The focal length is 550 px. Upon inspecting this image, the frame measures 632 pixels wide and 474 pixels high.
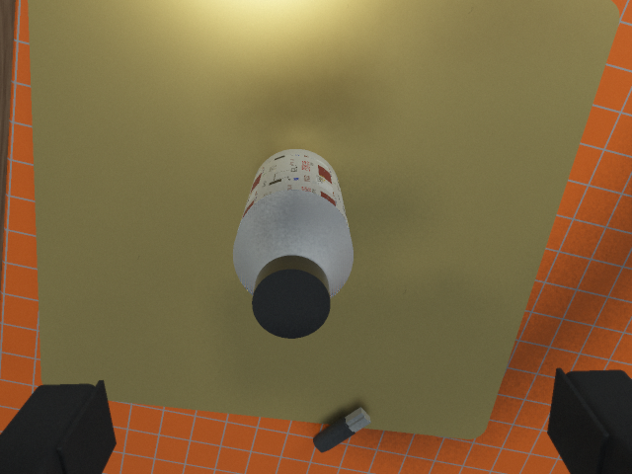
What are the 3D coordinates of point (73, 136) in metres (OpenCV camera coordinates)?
(-0.147, -0.061, 0.333)

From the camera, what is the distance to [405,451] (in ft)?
1.41

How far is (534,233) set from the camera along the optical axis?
1.188 feet

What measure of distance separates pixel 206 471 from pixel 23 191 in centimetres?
25.1

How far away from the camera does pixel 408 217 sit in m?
0.36

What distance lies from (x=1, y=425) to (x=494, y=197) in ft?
1.29

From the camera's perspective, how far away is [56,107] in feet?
1.07

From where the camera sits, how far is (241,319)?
1.250 ft

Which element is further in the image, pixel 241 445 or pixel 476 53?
pixel 241 445

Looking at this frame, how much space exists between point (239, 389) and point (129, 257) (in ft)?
0.41

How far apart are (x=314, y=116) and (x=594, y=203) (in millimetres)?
192

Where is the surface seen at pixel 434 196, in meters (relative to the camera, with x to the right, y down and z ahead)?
(0.076, -0.026, 0.351)

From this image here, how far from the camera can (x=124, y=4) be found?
0.31 m

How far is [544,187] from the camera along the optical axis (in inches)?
13.80

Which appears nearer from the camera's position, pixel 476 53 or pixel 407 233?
pixel 476 53

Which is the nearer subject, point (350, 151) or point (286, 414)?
point (350, 151)

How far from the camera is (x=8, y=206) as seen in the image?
0.35m

